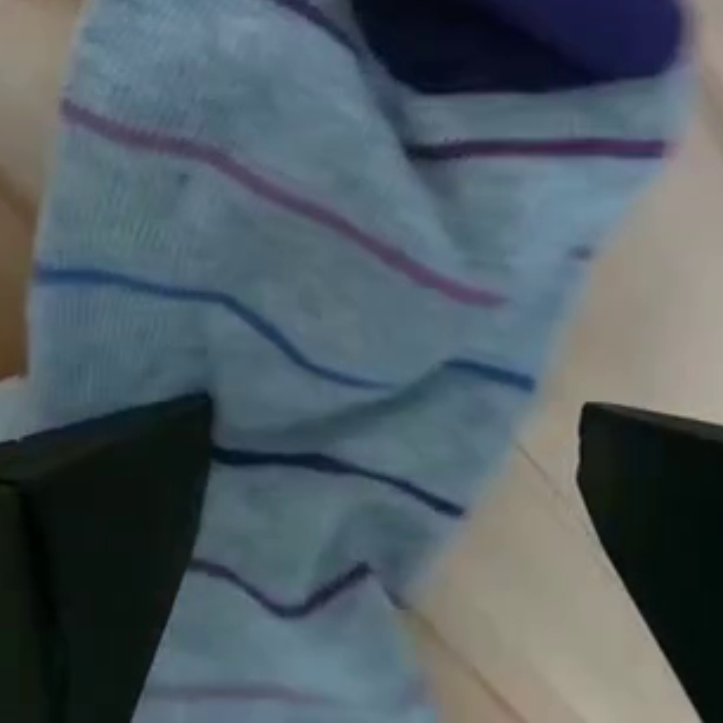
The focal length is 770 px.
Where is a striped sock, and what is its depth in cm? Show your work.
Location: (277, 275)
Opposite edges: (39, 246), (551, 336)
Size in pixels = √((551 − 39)² + (336 − 246)²) = 520 px
Actual size ≈ 7.1 cm
Depth = focal length × actual size / size in pixels = 770 × 7.1 / 520 = 10.5 cm
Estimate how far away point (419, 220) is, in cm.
10.1
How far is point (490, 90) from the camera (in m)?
0.101
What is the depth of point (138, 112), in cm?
9.3
